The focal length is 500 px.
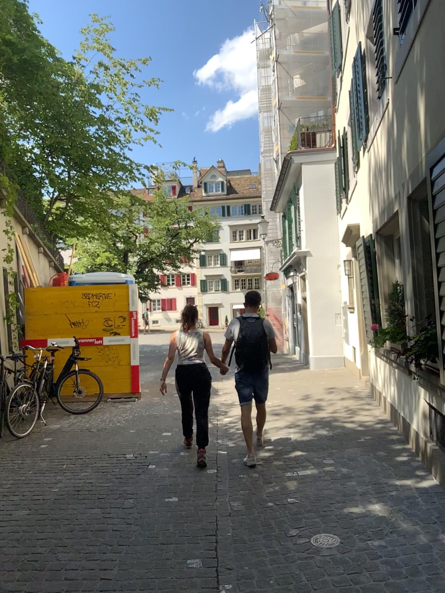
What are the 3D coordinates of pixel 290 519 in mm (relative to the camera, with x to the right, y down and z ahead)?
(469, 1586, 3521)

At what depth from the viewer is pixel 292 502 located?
3.81m

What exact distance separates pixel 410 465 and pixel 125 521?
8.06 feet

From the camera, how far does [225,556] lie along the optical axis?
3.07 m

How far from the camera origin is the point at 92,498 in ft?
13.4

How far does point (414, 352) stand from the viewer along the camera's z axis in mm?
4125

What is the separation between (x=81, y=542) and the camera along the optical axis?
3301 mm

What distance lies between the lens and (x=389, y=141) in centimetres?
490

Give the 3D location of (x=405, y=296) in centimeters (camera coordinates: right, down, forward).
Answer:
(176, 2, 480)

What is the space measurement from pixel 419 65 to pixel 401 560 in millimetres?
3430

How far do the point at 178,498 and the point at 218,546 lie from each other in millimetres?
910

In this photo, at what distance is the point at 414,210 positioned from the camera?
4277 mm

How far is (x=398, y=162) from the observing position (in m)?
4.56

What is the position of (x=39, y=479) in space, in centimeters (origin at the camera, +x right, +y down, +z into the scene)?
(-170, 170, 459)

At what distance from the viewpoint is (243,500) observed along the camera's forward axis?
12.9ft
